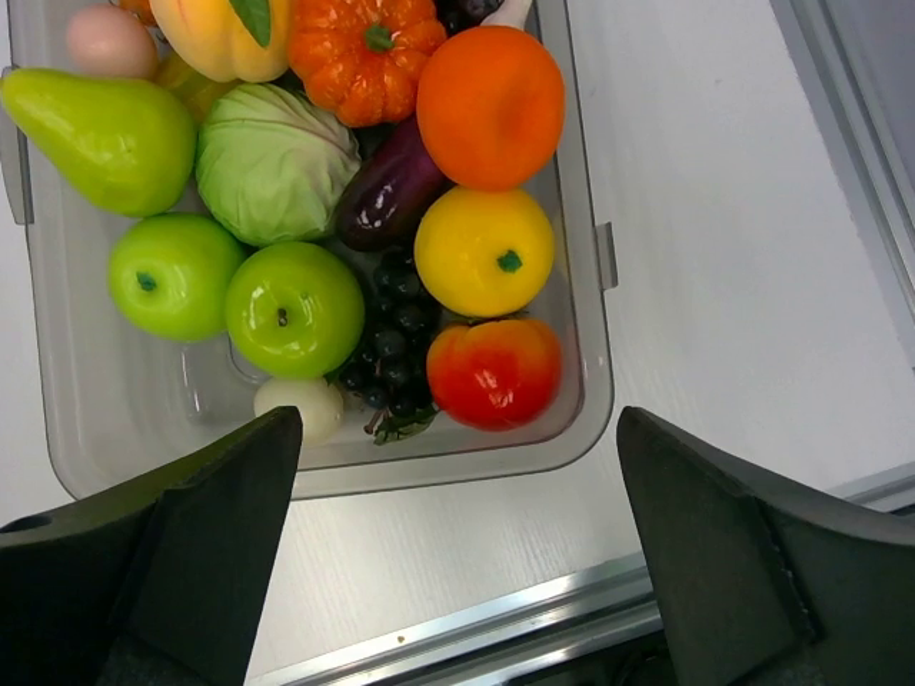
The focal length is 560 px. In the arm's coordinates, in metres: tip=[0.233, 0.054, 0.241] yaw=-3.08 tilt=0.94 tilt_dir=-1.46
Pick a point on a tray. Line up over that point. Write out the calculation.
Tray: pixel (589, 359)
Where the gripper would land: (481, 404)
Gap right in the image: about 0.058 m
Gap up in the image: about 0.024 m
Image right, in the arm's axes = (cos(yaw), sin(yaw)) = (cos(-3.08), sin(-3.08)) = (-0.998, -0.062)
Image up, in the arm's axes = (-sin(yaw), cos(yaw)) = (0.062, -0.998)
Move = gap right * image right + gap up * image up = 0.058 * (-0.998, -0.062) + 0.024 * (0.062, -0.998) = (-0.056, -0.028) m
New position = tip + move = (0.233, 0.054) + (-0.056, -0.028) = (0.177, 0.026) m
Length of the move = sqrt((-0.056)^2 + (-0.028)^2) = 0.063 m
Already lined up (within 0.02 m)? 0.063 >= 0.02, so no
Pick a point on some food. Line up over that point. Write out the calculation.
Food: pixel (293, 306)
Where the gripper would land: (481, 404)
Gap right in the image: about -0.101 m
Gap up in the image: about 0.053 m
Image right, in the arm's axes = (cos(yaw), sin(yaw)) = (cos(-3.08), sin(-3.08)) = (-0.998, -0.062)
Image up, in the arm's axes = (-sin(yaw), cos(yaw)) = (0.062, -0.998)
Move = gap right * image right + gap up * image up = -0.101 * (-0.998, -0.062) + 0.053 * (0.062, -0.998) = (0.104, -0.047) m
New position = tip + move = (0.233, 0.054) + (0.104, -0.047) = (0.337, 0.007) m
Length of the move = sqrt(0.104^2 + (-0.047)^2) = 0.114 m
Already lined up (within 0.02 m)? 0.114 >= 0.02, so no
